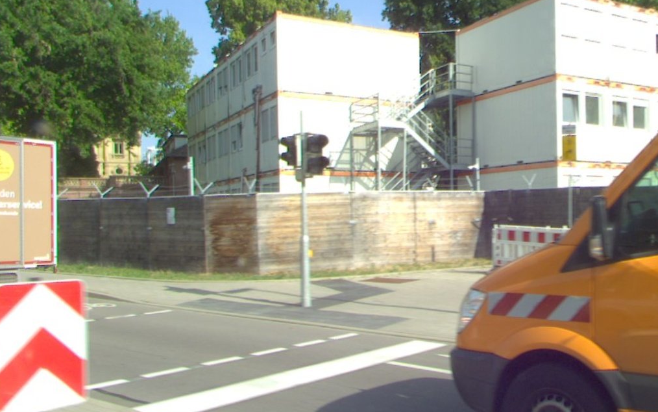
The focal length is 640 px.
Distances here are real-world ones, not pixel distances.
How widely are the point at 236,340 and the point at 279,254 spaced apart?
27.0ft

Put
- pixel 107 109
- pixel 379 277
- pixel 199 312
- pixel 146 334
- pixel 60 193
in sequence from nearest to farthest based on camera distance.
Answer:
pixel 146 334 → pixel 199 312 → pixel 60 193 → pixel 379 277 → pixel 107 109

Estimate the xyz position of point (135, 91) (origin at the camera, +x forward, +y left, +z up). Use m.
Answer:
(33.53, 9.24, 5.38)

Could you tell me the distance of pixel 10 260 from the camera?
11953 millimetres

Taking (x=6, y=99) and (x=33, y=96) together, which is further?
(x=6, y=99)

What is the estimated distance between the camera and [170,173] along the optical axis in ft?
207

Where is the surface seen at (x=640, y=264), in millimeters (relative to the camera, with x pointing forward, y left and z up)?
(3195, -1667, -302)

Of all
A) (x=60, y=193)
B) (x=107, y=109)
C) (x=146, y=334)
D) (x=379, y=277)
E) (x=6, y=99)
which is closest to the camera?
(x=146, y=334)

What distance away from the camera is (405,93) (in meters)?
26.5

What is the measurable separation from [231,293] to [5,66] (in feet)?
70.3

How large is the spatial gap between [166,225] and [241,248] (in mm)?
2782

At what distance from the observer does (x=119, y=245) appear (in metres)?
20.4

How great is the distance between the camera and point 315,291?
13.8m

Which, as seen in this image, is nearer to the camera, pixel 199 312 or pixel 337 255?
pixel 199 312

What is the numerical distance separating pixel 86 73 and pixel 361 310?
27408 mm

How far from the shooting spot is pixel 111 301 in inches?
540

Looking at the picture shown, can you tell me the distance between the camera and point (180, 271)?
18.3 m

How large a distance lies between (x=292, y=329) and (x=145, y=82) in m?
25.6

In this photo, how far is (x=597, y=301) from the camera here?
335 cm

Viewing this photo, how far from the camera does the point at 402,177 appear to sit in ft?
86.5

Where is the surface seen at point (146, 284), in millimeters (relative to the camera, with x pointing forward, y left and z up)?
(15554, 4093, -1756)

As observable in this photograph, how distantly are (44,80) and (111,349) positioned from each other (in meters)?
26.8

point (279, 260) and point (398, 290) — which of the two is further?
point (279, 260)
